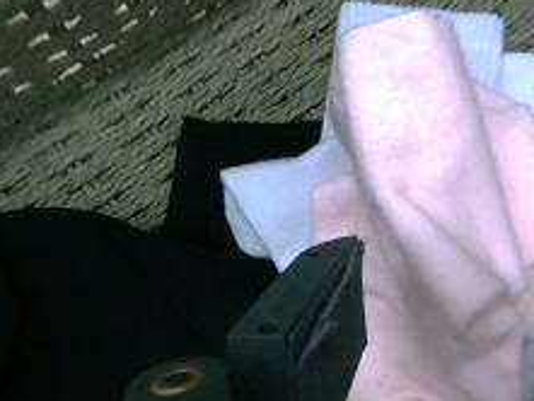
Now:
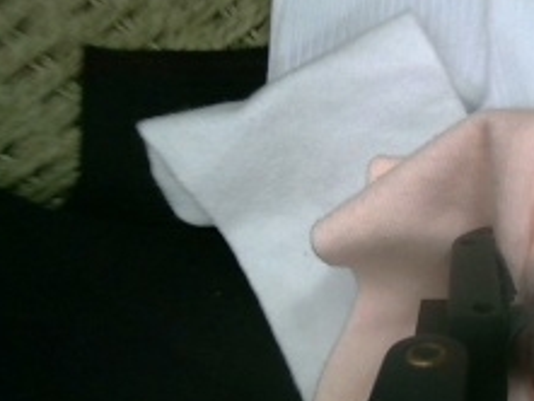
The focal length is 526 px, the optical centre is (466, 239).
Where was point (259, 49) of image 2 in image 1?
[315, 122]
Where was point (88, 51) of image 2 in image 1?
[186, 121]
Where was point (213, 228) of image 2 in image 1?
[267, 258]
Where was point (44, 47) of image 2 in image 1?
[154, 120]
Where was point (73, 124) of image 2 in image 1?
[166, 178]
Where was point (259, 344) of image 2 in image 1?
hidden
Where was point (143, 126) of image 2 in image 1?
[224, 172]
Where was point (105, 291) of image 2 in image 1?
[176, 306]
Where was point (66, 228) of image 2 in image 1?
[154, 252]
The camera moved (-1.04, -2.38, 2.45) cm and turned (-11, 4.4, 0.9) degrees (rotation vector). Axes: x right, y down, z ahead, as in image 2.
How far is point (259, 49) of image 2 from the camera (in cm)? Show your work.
Match in image 1: (315, 122)
Lens distortion: small
Without the rotation = (315, 122) rotated by (11, -4.4, -0.9) degrees = (256, 8)
Parallax in y = 8 - 49 = -41 px
Pixels from centre = 8 - 239 = -231 px
Depth = (focal length * move down - pixels from centre * move ahead) / parallax = (526 * (-2.38) - (-231) * 2.45) / (-41) = (-1251.88 - (-565.95)) / (-41) = -685.93 / (-41) = 16.7 cm
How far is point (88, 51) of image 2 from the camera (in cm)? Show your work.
Match in image 1: (186, 121)
Lens distortion: too large to triangulate
Depth: about 15.7 cm
